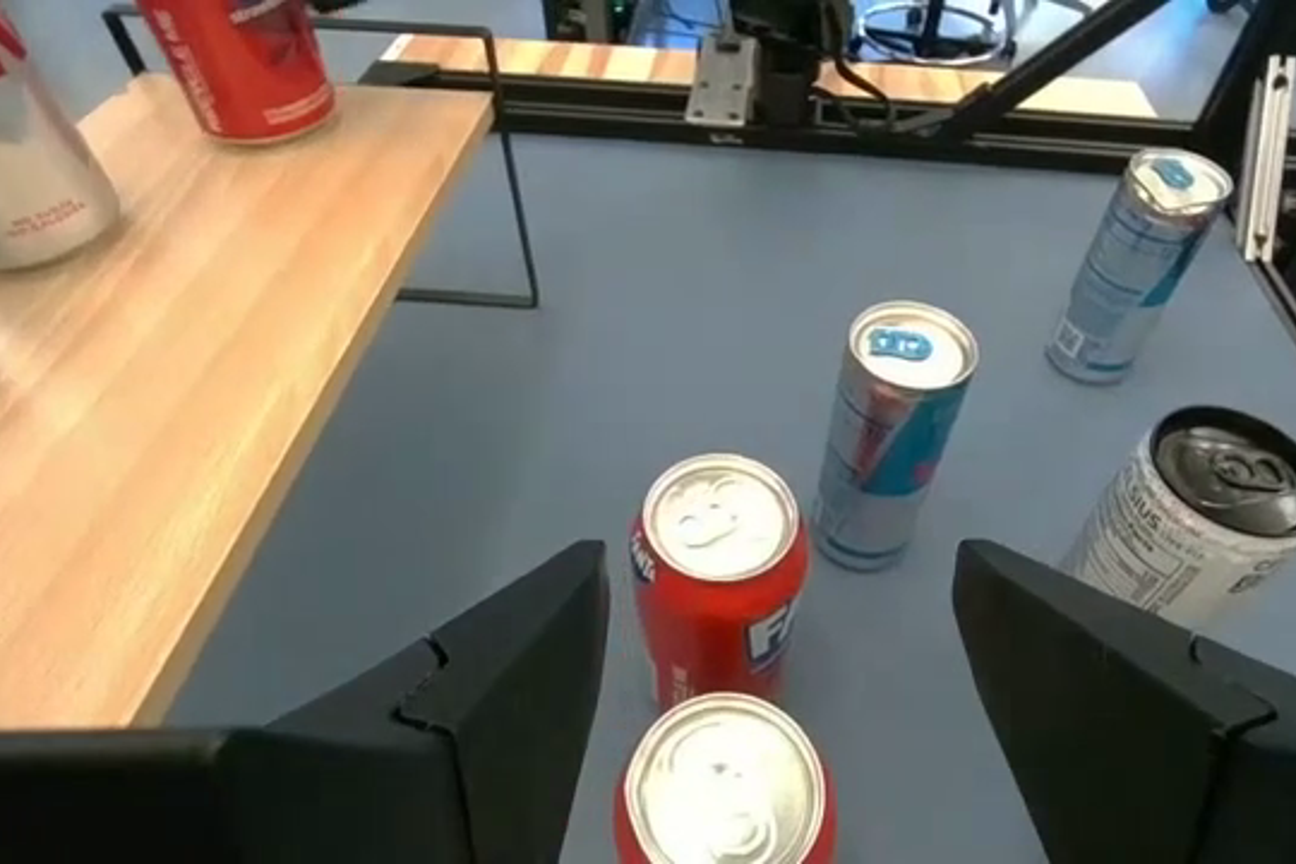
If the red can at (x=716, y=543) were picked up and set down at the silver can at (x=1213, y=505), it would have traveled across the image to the right.
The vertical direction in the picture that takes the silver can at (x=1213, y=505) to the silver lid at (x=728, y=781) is down.
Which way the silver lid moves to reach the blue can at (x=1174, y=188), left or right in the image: right.
